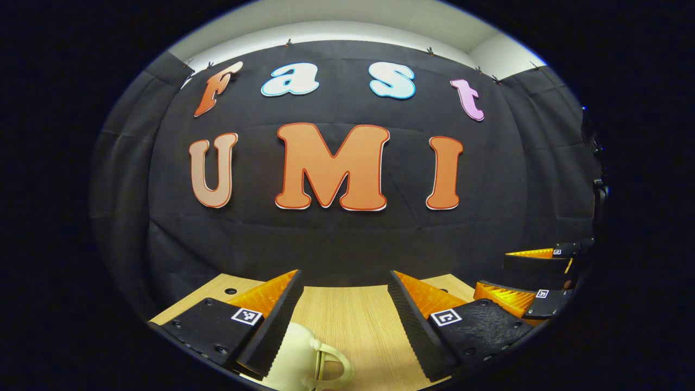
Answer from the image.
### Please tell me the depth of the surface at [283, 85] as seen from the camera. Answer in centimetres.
roughly 52.3 centimetres

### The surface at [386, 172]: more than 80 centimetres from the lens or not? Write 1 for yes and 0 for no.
0

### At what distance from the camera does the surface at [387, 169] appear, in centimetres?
roughly 59.3 centimetres

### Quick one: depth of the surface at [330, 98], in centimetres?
roughly 54.2 centimetres

